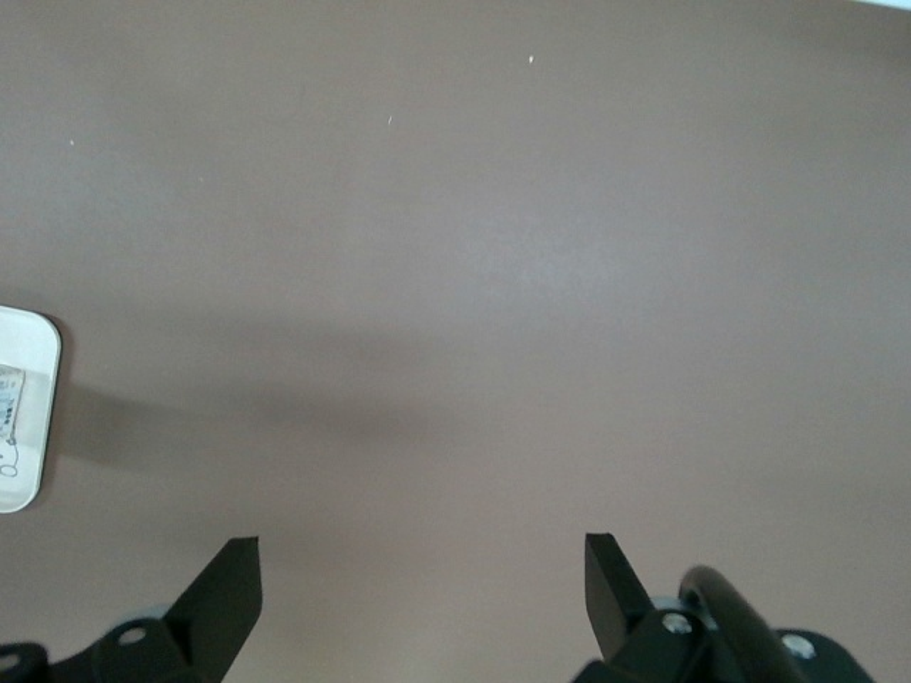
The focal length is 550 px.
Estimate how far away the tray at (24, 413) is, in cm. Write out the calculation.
Real size ≈ 20.5 cm
Edge pixels: (31, 312), (31, 501)
Apparent size = 501 − 312 = 189 px
Distance from the camera = focal length × real size / apparent size = 550 × 20.5 / 189 = 59.7 cm
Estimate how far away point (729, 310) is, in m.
0.588
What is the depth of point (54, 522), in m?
0.599
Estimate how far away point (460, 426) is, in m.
0.596
